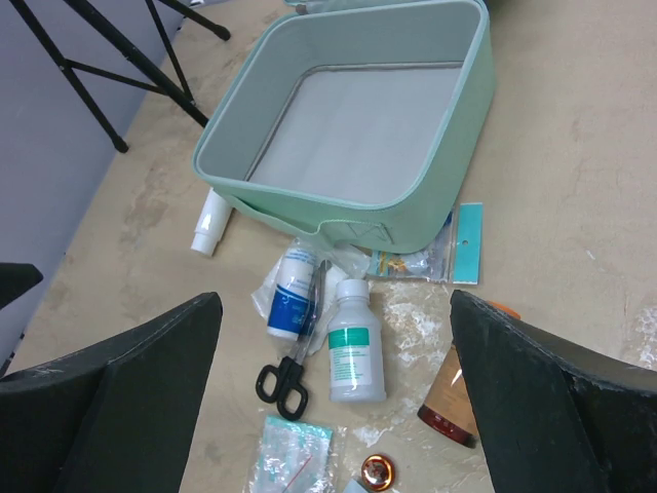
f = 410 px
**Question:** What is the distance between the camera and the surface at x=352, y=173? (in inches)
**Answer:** 16.5

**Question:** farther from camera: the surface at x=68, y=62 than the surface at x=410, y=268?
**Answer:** Yes.

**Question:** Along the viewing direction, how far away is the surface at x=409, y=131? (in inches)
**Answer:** 16.1

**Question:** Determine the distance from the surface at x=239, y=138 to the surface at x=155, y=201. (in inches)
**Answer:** 7.8

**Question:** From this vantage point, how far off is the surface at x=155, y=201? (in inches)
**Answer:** 22.3

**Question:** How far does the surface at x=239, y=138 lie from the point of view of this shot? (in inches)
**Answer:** 17.6

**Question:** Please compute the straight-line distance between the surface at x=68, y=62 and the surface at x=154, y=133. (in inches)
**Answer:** 5.8

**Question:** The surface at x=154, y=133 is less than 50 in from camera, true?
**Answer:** Yes.

